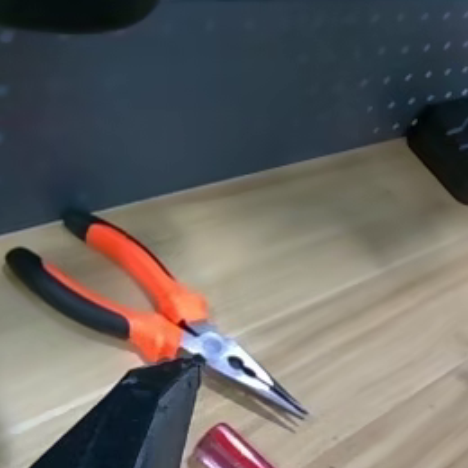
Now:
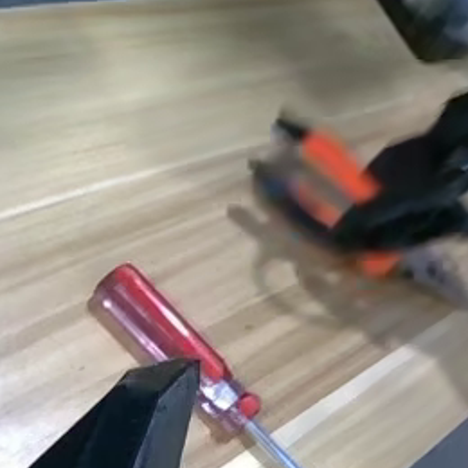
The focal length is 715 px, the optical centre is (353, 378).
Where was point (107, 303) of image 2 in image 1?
[205, 460]
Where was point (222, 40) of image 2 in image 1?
[285, 210]
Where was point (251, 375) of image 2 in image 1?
out of view
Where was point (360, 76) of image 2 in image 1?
[409, 225]
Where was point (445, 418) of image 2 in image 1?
out of view
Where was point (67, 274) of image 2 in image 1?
hidden
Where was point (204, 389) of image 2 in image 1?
out of view
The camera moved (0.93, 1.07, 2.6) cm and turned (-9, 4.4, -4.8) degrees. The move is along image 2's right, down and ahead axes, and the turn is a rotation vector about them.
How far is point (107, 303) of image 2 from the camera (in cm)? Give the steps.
Same point in image 1: (205, 460)
Lens distortion: small
With the camera's turn undone = (205, 460) rotated by (9, -4.4, 4.8) degrees = (146, 333)
Parallax in x = 146 − 107 = 39 px
Pixels from centre = 146 − 353 = -207 px
Depth = (focal length × move right − pixels from centre × move ahead) ÷ parallax = (715 × 0.93 − (-207) × 2.6) ÷ 39 = (664.95 − (-538.2)) ÷ 39 = 1203.15 ÷ 39 = 30.9 cm
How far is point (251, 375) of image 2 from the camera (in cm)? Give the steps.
Same point in image 1: out of view, so can't triangulate
Depth by eye ≈ 32.8 cm
